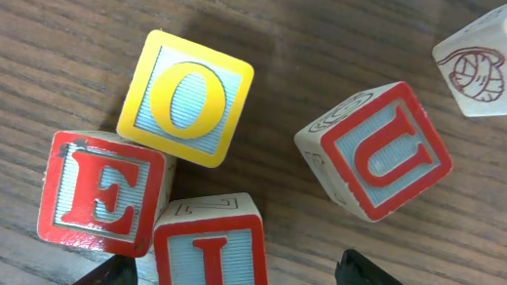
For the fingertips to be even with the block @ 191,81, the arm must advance 1.2 cm.
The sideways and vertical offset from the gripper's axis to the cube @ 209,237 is 0.6 cm left and 1.4 cm up.
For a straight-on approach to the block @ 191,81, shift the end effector 1.0 cm left and 5.3 cm up.
